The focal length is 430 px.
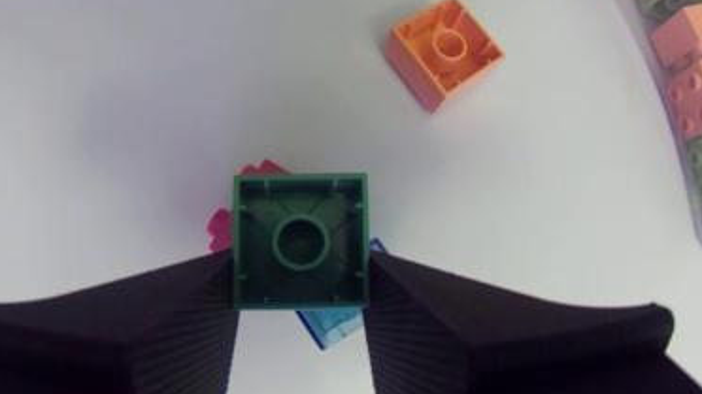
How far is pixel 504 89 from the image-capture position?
6.59 inches

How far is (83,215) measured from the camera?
0.145m

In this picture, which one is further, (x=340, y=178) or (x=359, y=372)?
(x=359, y=372)

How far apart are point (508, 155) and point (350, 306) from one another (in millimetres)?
103

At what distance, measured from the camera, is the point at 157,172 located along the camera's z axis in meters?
0.151

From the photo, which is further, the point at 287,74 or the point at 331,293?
the point at 287,74

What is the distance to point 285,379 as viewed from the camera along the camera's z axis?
0.469 feet

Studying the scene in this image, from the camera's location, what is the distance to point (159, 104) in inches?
6.10

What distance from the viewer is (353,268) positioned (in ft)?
0.314

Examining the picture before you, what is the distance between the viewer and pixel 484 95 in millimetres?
166

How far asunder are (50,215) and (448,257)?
0.158m

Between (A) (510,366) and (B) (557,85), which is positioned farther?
(B) (557,85)

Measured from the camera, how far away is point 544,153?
164mm

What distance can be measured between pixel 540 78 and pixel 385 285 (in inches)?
5.29

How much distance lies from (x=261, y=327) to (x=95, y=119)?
106 mm

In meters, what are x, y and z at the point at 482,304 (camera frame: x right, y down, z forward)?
(0.020, 0.016, 0.061)

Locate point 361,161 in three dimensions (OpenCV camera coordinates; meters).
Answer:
(0.004, -0.013, 0.158)

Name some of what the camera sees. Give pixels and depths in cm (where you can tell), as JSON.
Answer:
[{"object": "red brick", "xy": [223, 223]}, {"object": "orange brick", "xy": [444, 51], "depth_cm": 15.5}, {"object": "dark green brick", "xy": [300, 238], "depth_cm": 9.6}]
